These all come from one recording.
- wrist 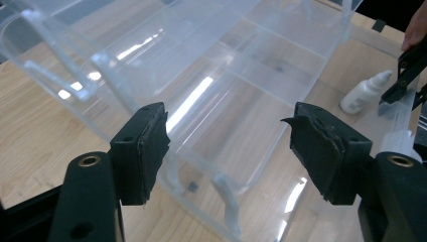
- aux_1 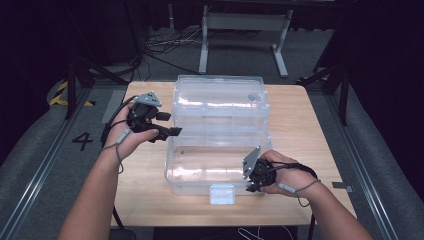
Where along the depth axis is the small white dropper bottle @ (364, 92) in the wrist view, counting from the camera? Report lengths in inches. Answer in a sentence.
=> The depth is 12.3 inches.
